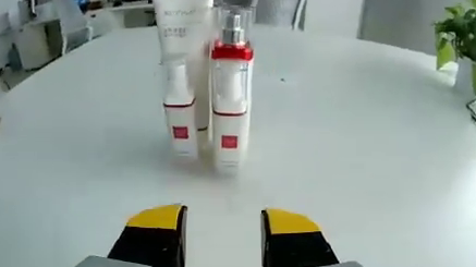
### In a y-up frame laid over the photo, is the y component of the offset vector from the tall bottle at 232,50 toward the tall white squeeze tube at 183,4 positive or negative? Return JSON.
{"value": "positive"}

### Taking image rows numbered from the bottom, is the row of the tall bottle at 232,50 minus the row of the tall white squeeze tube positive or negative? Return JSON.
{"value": "negative"}

